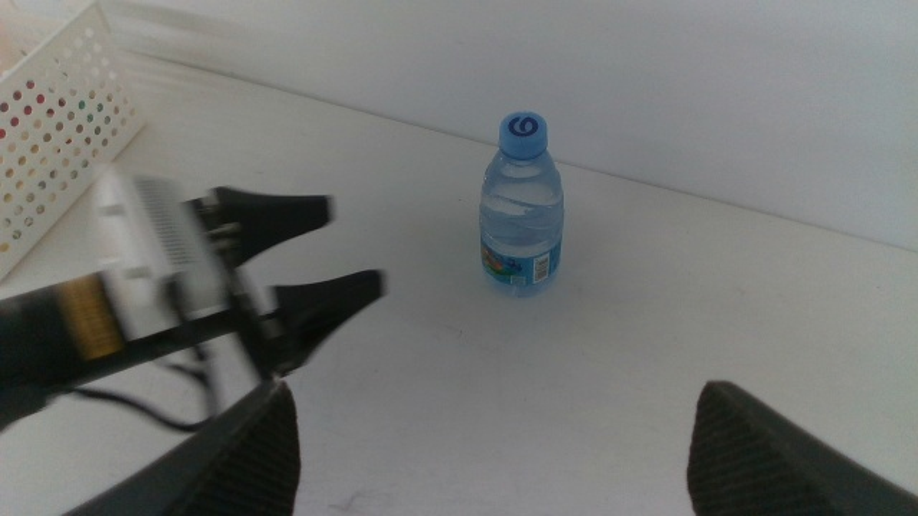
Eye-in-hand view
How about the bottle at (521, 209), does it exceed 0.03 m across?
yes
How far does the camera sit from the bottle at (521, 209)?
About 0.446 m.
